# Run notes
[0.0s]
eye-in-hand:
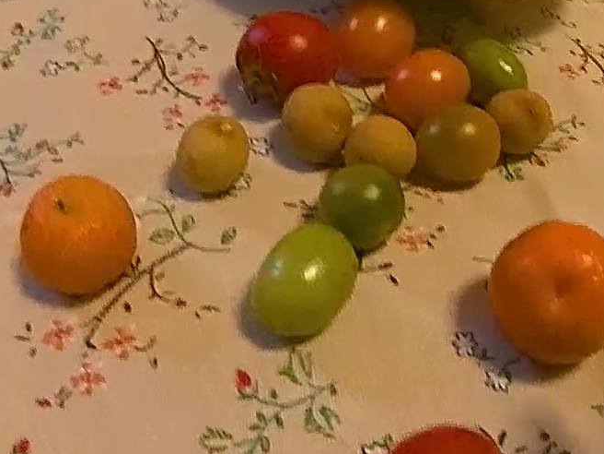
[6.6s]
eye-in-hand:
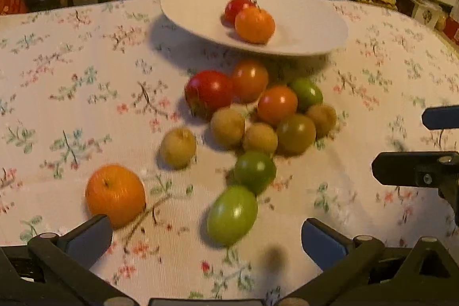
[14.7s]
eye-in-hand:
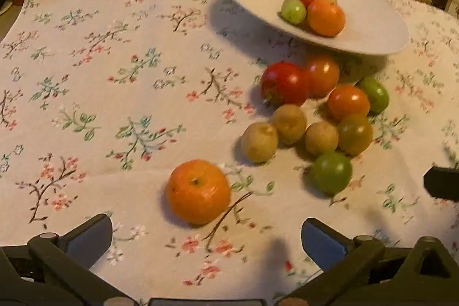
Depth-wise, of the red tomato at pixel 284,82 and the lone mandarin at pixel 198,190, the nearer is the lone mandarin.
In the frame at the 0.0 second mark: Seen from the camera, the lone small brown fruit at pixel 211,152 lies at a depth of 218 millimeters.
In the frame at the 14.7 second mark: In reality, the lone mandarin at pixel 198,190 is 36 millimeters wide.
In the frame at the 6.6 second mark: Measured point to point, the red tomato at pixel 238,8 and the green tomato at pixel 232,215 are 243 millimeters apart.
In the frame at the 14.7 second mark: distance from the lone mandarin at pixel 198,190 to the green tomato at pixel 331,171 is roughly 84 millimeters
